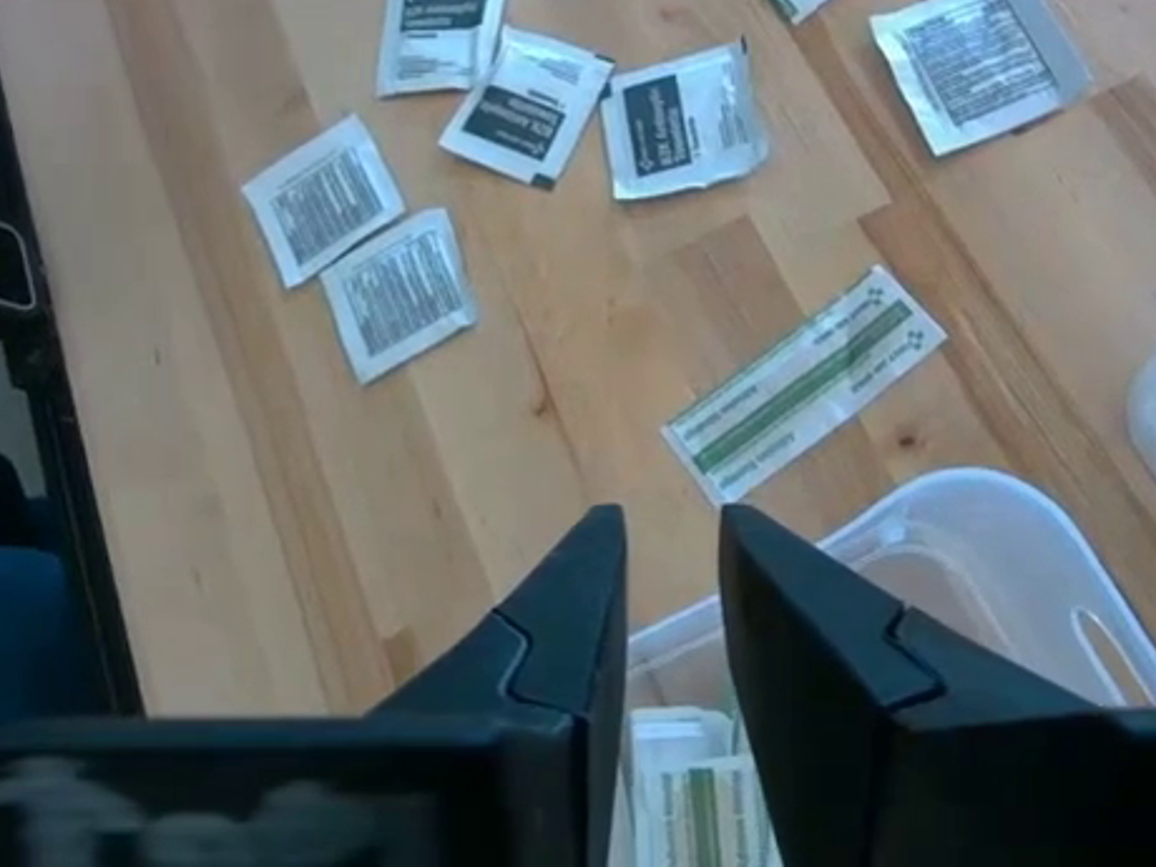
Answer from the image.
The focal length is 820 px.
From the camera's view, relative to the green-and-white strip at pixel (825, 373), the square white packet at pixel (446, 1) is on the left.
For the square white packet at pixel (446, 1) versus the green-and-white strip at pixel (825, 373) in the camera frame, the vertical direction is up.
